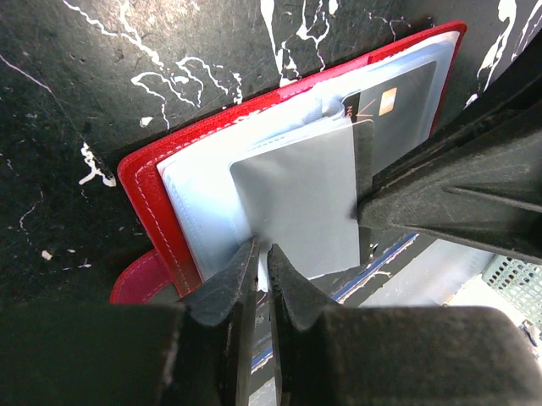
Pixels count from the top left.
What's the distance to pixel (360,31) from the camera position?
5 in.

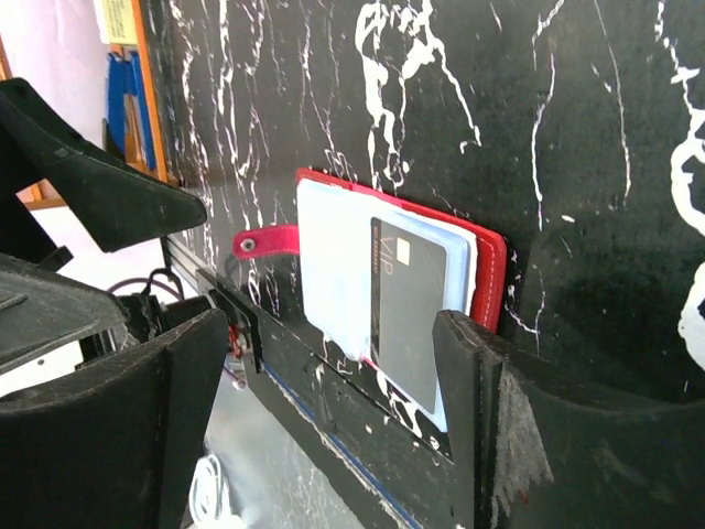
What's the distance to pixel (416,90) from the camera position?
7 in.

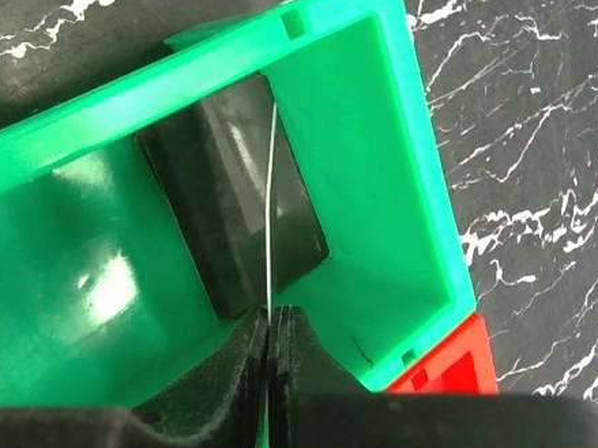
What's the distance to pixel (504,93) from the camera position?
12 in.

